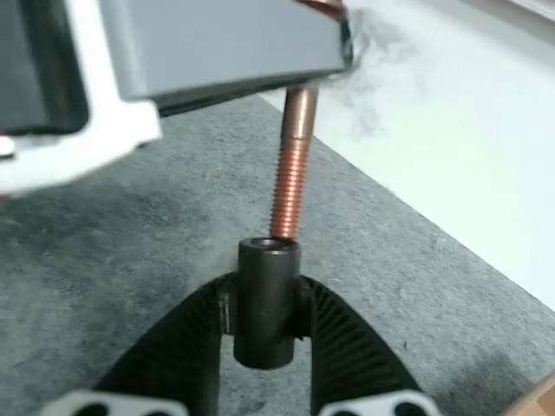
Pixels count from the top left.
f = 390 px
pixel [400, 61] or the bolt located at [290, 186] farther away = pixel [400, 61]
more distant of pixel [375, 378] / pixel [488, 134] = pixel [488, 134]
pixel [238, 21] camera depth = 94mm
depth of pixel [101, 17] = 71mm
